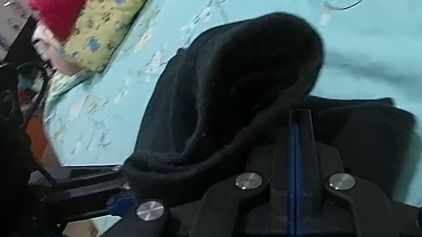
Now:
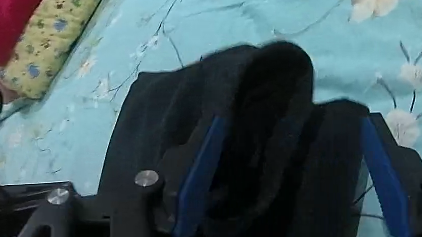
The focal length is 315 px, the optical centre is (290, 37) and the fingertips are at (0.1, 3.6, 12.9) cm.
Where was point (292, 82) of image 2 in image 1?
[296, 68]
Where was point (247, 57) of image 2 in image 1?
[226, 38]
